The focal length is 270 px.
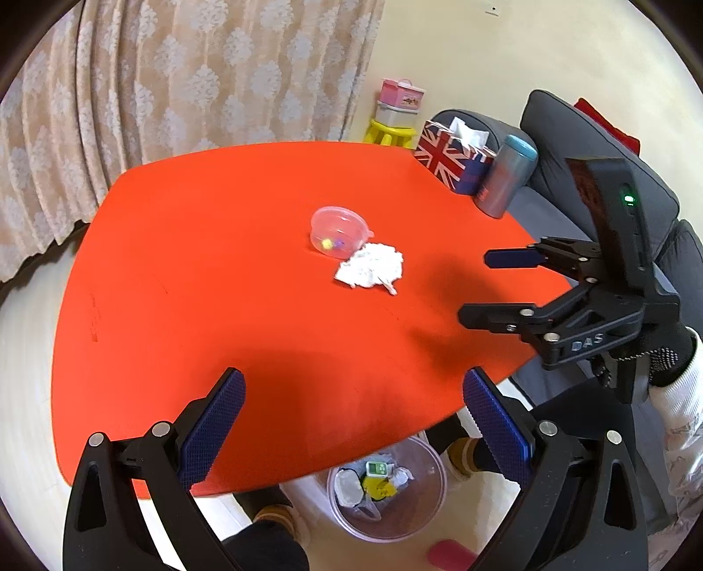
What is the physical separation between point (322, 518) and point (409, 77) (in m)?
1.92

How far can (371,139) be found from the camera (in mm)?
1465

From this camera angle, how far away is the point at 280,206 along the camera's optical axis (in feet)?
1.06

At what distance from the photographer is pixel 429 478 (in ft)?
1.38

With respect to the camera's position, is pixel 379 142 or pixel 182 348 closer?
pixel 182 348

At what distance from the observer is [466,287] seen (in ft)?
0.99

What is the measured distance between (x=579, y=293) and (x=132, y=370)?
12.73 inches

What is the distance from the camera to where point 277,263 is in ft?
0.86

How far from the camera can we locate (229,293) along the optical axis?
22.8cm

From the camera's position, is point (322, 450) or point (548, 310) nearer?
point (548, 310)

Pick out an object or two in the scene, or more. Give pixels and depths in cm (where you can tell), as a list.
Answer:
- grey sofa (593, 149)
- red table (197, 307): 21.1 cm
- Union Jack tissue box (452, 160): 44.1 cm
- crumpled white tissue (371, 265): 26.3 cm
- grey tumbler (505, 180): 39.0 cm
- clear trash bin (386, 492)

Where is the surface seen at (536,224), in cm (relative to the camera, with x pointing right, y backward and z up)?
(49.7, -60.0, 20.1)

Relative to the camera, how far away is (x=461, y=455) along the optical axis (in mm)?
500

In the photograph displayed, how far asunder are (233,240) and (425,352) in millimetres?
229

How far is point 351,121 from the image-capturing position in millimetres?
1208

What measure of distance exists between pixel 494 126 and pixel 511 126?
29.8cm

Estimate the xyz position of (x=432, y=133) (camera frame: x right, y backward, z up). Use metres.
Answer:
(0.162, -0.471, 0.341)

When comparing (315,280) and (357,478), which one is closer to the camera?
(315,280)
